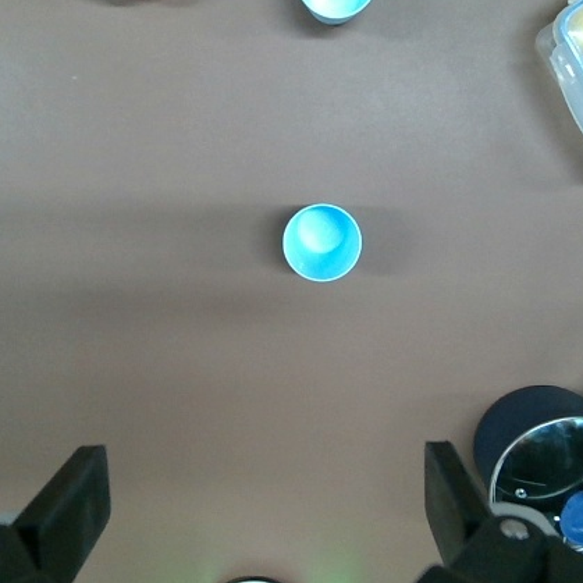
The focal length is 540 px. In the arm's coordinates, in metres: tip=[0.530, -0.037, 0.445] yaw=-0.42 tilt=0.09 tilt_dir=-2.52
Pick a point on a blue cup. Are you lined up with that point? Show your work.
Blue cup: at (323, 238)
Spot straight below the gripper: (308, 229)
Gap right in the image ≈ 0.017 m
Gap up in the image ≈ -0.010 m
Image right, in the arm's axes = (cos(yaw), sin(yaw)) = (cos(-0.42), sin(-0.42)) = (0.913, -0.408)
Image up, in the arm's axes = (-sin(yaw), cos(yaw)) = (0.408, 0.913)
Move = gap right × image right + gap up × image up = 0.017 × (0.913, -0.408) + (-0.010) × (0.408, 0.913) = (0.011, -0.016) m
New position = tip + move = (0.530, -0.037) + (0.011, -0.016) = (0.541, -0.053) m
Length of the move = √(0.011² + (-0.016)²) = 0.019 m
Lined up (within 0.02 m)? 0.019 < 0.02, so yes
